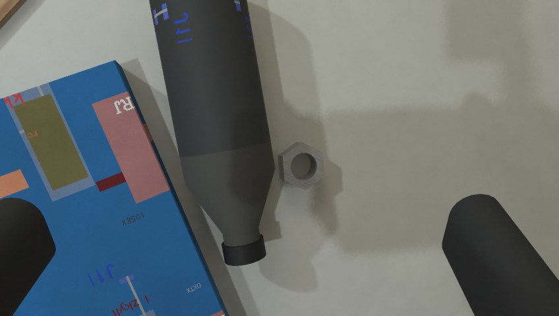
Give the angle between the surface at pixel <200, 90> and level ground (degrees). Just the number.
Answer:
21
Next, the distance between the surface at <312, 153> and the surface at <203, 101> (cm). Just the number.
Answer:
10.1
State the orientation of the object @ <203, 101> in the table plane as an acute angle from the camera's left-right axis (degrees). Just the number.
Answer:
80
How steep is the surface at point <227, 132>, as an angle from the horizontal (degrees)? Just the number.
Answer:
1
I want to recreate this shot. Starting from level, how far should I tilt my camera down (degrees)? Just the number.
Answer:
77
